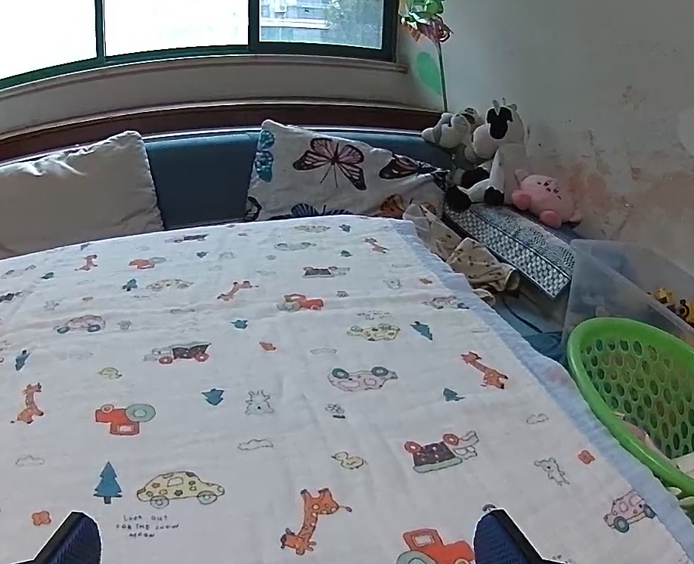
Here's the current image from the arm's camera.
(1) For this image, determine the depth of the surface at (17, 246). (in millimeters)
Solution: Close to 999 mm.
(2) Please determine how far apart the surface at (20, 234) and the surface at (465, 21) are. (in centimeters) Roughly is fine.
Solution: The distance is about 170 cm.
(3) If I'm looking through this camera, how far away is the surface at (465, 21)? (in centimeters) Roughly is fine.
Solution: It's 160 cm away.
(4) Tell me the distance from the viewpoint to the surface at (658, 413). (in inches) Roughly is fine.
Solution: 19 in.
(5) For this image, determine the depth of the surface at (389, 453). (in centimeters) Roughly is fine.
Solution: Estimated at 28 cm.
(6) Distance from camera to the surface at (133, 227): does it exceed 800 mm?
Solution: Yes.
